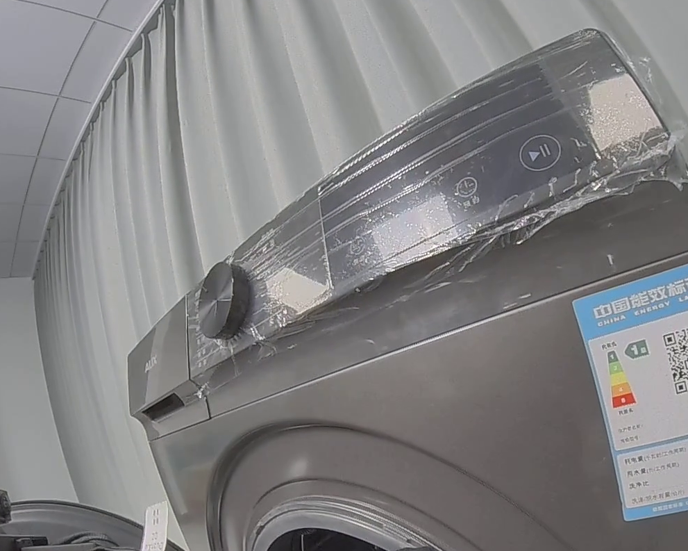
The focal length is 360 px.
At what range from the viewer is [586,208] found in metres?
0.136

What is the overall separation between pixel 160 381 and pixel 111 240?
181.8cm

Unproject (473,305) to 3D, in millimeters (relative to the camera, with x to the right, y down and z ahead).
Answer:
(62, 13, 166)

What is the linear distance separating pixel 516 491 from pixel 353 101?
0.984 m

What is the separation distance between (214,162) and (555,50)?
4.075ft

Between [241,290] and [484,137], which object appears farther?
[241,290]

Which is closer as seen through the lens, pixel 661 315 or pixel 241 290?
pixel 661 315

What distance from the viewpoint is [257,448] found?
0.283m

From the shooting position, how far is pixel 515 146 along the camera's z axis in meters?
0.155

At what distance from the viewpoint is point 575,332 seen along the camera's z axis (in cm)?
13.6

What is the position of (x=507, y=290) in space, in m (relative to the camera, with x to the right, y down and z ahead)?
(0.075, 0.005, 0.156)

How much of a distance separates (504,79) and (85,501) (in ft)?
13.072

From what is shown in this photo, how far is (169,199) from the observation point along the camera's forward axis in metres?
1.357

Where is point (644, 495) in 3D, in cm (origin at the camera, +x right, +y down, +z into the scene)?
(13.4, 9.3, 10.5)

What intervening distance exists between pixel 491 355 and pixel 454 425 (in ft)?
0.143

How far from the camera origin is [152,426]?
0.415m

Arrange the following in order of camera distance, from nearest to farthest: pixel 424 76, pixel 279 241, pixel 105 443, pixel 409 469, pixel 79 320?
1. pixel 409 469
2. pixel 279 241
3. pixel 424 76
4. pixel 105 443
5. pixel 79 320

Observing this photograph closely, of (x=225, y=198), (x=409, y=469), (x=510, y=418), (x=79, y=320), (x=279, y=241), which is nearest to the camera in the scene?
(x=510, y=418)

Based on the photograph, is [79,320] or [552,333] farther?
[79,320]

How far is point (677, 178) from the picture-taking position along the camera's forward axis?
110 millimetres

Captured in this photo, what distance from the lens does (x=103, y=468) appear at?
2030mm

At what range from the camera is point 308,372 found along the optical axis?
0.232 m

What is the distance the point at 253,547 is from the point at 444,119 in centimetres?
39.5
